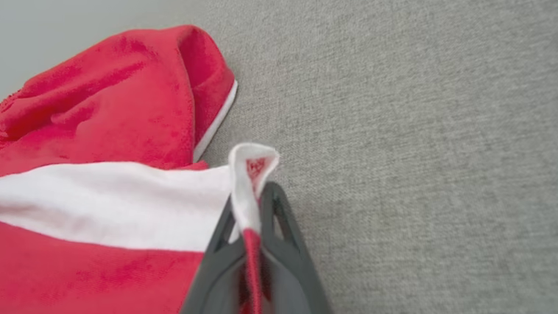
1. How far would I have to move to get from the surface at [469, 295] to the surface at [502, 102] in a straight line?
6.5 centimetres
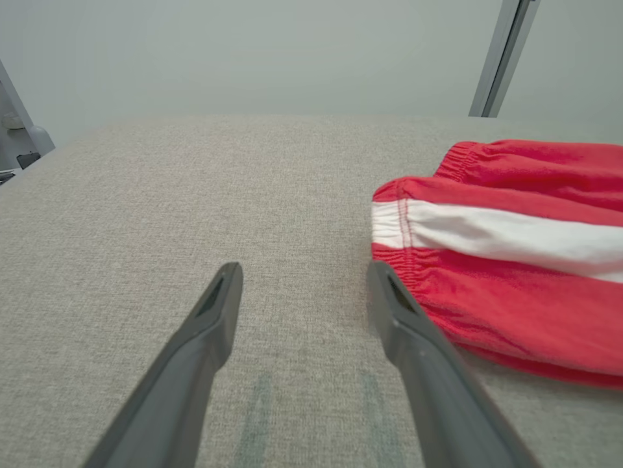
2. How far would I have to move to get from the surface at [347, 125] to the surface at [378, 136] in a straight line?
4.6 centimetres
